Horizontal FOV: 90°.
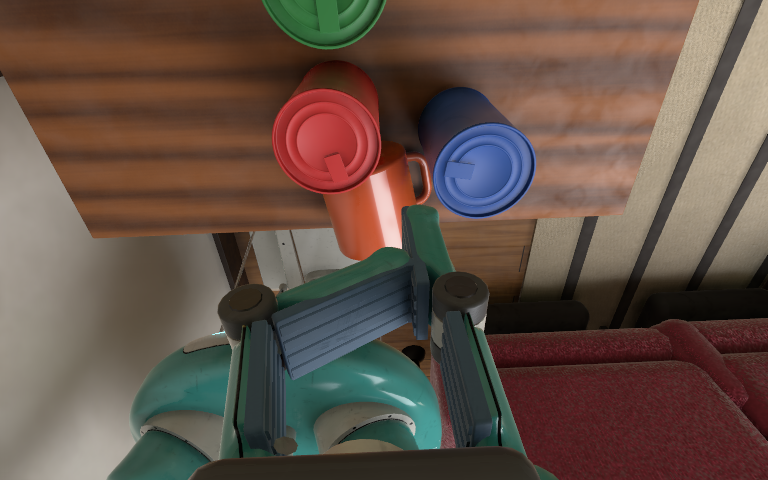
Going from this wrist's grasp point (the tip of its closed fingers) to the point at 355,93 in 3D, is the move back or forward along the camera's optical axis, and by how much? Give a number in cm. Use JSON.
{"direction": "forward", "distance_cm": 16.8}

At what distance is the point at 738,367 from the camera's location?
1.08 m

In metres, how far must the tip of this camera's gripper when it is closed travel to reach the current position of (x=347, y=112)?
0.19

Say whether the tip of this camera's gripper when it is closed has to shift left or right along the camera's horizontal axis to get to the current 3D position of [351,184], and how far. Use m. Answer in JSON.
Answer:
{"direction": "left", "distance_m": 0.026}

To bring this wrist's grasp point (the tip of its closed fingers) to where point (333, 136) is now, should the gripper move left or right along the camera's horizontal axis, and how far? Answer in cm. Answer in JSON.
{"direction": "left", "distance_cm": 3.8}

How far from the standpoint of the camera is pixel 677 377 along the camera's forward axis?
1.08 metres

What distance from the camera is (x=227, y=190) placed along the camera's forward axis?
0.47 meters

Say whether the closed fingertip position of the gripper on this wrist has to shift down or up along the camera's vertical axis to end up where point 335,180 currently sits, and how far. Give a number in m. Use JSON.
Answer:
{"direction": "up", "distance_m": 0.057}

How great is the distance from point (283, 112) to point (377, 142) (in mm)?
77

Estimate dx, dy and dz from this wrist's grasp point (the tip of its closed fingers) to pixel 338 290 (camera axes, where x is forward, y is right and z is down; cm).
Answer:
(-3.2, -1.0, 0.8)

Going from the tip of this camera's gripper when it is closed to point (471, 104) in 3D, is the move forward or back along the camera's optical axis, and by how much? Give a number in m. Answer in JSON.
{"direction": "forward", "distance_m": 0.215}

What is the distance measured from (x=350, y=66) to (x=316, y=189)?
141 mm

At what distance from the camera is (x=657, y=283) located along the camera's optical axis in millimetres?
1590

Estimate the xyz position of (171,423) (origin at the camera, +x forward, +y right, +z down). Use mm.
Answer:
(564, -314, 271)

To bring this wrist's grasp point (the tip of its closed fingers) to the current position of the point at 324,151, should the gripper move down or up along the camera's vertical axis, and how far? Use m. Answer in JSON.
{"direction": "up", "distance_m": 0.079}

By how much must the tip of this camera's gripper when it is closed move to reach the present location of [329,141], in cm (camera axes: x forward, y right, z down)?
(17.4, -4.2, -8.6)

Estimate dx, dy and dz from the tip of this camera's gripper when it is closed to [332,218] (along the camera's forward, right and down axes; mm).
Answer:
(273, -53, -29)

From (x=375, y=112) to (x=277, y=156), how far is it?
0.09 metres

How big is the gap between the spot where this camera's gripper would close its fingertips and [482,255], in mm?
1427

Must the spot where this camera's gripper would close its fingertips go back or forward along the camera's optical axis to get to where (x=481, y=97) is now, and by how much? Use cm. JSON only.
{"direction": "forward", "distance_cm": 24.7}
